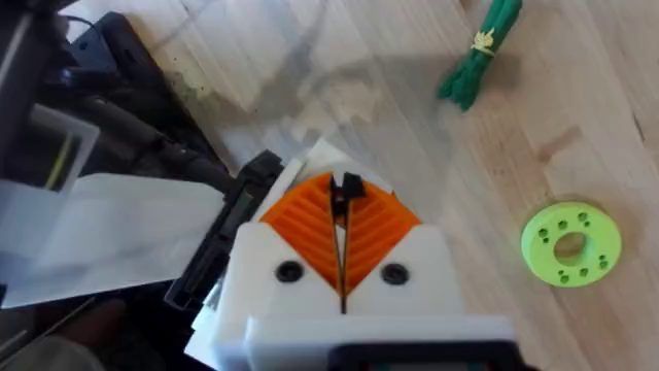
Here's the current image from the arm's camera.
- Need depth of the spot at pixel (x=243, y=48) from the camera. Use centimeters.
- Roughly 39.0 cm.
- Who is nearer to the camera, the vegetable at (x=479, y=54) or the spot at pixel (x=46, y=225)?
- The spot at pixel (x=46, y=225).
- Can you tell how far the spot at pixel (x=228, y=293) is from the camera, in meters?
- Roughly 0.122 m.
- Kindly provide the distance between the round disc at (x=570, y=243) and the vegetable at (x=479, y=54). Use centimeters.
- Roughly 21.9 cm.
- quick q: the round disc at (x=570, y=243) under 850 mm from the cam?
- Yes.
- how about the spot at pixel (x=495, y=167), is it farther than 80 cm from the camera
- No.
